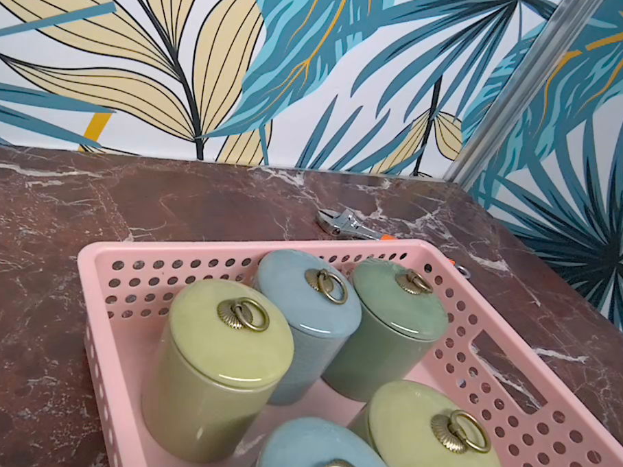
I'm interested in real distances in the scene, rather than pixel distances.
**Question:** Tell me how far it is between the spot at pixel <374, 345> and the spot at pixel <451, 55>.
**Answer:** 55.1 centimeters

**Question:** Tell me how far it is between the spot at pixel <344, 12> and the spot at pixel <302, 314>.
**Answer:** 44.8 centimeters

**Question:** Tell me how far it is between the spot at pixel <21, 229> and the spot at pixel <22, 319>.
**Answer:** 10.1 centimeters

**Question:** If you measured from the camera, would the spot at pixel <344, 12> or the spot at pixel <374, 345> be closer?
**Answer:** the spot at pixel <374, 345>

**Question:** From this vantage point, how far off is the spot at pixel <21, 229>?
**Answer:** 36.4 centimeters

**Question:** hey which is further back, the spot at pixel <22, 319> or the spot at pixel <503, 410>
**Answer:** the spot at pixel <503, 410>

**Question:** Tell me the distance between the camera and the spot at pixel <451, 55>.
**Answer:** 78.1 centimeters

